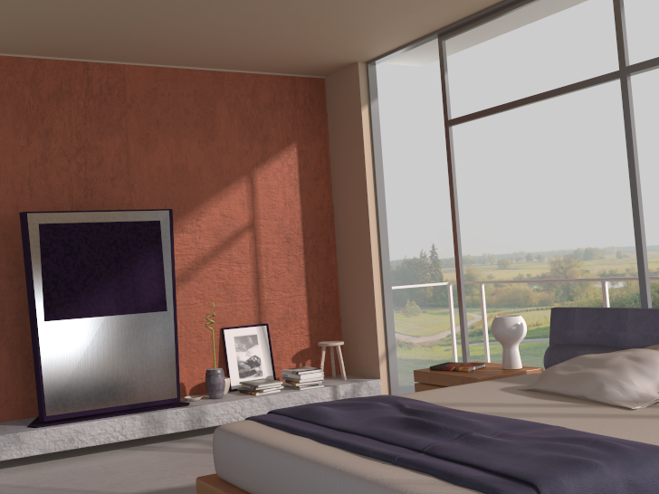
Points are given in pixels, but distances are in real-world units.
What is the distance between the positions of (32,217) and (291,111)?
2741mm

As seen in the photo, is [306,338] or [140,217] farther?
[306,338]

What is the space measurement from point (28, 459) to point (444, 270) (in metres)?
18.9

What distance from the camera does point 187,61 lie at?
685 centimetres

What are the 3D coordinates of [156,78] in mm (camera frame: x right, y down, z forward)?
(-1513, -1474, 6886)

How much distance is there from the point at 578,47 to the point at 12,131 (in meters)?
20.5

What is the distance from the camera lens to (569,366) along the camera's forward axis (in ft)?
14.0

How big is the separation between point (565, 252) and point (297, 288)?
1751 centimetres

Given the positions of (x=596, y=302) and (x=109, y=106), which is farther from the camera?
(x=596, y=302)

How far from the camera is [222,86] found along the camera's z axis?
7.22m

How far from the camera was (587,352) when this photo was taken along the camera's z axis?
464 cm

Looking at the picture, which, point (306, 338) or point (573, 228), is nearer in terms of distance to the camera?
point (306, 338)

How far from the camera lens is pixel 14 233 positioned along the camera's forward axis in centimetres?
619

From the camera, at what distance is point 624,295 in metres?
23.3

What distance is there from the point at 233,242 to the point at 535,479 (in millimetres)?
4898

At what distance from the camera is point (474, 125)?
2392 cm

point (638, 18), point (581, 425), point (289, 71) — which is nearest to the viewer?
point (581, 425)

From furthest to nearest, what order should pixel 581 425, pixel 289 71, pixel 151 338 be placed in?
1. pixel 289 71
2. pixel 151 338
3. pixel 581 425

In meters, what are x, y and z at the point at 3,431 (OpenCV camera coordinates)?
(-2.34, 1.32, 5.68)

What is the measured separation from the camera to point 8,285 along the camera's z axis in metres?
6.14

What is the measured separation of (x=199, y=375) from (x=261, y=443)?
141 inches

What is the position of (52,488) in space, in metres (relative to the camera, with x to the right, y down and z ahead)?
(-1.77, 1.54, 5.09)

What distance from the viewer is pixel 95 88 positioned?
659 cm
